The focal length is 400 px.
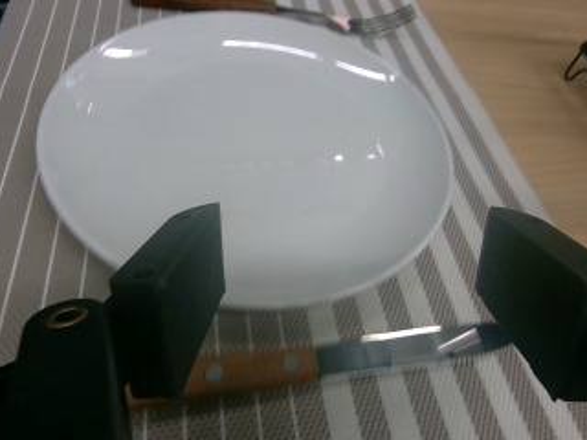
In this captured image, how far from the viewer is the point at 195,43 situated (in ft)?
0.810

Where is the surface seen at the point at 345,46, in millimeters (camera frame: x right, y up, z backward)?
(34, 113, -256)

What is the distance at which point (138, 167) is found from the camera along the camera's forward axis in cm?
19.7

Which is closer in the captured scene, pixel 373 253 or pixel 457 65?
pixel 373 253

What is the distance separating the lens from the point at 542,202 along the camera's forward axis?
22.6cm

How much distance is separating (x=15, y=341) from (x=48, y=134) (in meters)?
0.089

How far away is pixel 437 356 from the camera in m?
0.161

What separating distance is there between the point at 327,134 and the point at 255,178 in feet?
0.178

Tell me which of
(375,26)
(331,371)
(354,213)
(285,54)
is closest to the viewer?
(331,371)

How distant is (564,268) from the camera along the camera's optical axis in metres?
0.070

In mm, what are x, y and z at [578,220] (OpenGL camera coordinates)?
(166, -1, -221)

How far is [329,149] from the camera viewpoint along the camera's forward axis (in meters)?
0.222

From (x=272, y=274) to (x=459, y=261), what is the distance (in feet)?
0.316

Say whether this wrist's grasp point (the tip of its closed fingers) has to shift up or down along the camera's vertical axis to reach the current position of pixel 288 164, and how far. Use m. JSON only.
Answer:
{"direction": "up", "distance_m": 0.036}

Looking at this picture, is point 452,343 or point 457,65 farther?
point 457,65

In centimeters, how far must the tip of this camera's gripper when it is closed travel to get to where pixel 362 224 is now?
8.4

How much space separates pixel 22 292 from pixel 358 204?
149 mm

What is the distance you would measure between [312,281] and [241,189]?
6.4cm

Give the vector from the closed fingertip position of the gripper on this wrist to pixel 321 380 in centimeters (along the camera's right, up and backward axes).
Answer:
(-0.5, -5.6, -4.1)

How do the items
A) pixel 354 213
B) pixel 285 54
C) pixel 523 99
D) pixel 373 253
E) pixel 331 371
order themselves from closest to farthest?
pixel 331 371
pixel 373 253
pixel 354 213
pixel 285 54
pixel 523 99

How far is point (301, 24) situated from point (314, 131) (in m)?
0.084

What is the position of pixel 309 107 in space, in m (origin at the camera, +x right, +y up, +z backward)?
(0.010, 0.068, -0.240)

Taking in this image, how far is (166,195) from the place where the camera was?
0.190 meters

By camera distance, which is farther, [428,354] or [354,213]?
[354,213]

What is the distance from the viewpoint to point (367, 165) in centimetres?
21.9

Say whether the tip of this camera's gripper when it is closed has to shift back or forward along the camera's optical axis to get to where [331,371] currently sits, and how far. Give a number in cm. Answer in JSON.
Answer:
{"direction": "forward", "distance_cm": 4.0}

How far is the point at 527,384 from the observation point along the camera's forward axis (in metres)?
0.163
